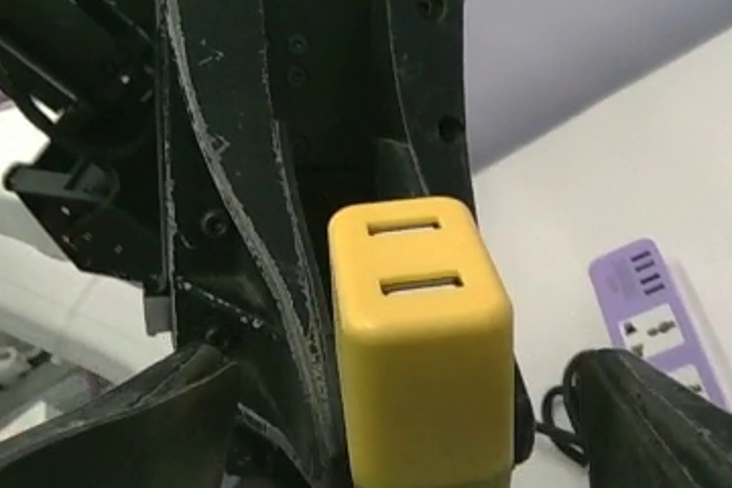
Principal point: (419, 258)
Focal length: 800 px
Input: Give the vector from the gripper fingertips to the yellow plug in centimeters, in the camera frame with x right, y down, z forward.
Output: (0.3, -1.2, -3.3)
